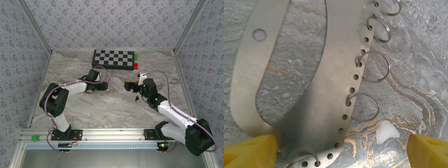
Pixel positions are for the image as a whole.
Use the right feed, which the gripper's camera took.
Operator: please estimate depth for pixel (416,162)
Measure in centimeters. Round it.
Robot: 8 centimeters
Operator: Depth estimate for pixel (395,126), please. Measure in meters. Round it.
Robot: 0.13 meters
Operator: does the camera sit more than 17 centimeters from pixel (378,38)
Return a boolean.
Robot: false
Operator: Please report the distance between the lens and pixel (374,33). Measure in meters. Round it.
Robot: 0.13 meters
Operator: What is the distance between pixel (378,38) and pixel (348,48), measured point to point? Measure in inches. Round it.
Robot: 1 inch
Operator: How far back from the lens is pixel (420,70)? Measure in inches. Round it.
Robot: 6 inches
